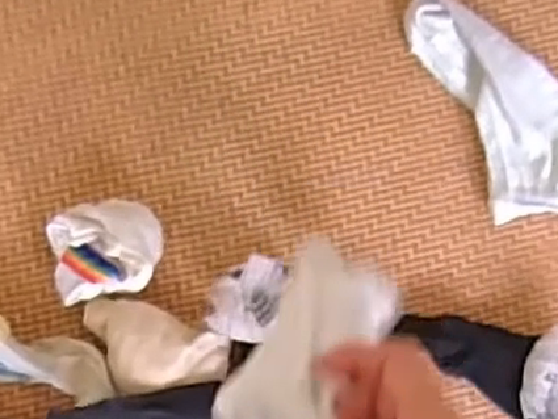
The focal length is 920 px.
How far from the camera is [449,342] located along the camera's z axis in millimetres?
558

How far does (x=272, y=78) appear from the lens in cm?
57.7

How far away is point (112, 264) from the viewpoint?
1.737 feet

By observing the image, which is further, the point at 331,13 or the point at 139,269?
the point at 331,13

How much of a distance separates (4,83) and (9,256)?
0.10 meters

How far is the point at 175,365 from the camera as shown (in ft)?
1.73

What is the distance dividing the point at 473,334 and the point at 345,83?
0.18 m

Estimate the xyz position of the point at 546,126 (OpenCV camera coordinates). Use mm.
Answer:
(166, -51, 559)

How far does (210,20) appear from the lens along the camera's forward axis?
577 mm

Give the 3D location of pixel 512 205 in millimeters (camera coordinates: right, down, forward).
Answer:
(143, -2, 554)

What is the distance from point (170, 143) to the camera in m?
0.57

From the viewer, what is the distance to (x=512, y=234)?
57.5 centimetres

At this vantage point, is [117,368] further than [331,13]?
No

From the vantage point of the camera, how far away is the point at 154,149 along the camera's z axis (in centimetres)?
56.7

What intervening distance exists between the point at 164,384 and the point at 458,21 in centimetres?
28.1

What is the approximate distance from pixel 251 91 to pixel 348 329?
181 millimetres

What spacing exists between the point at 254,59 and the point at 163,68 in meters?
0.06

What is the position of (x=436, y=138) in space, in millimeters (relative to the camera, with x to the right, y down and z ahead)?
(101, -45, 580)

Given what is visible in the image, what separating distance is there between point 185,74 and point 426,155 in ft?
0.52

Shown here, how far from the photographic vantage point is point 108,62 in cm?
57.0
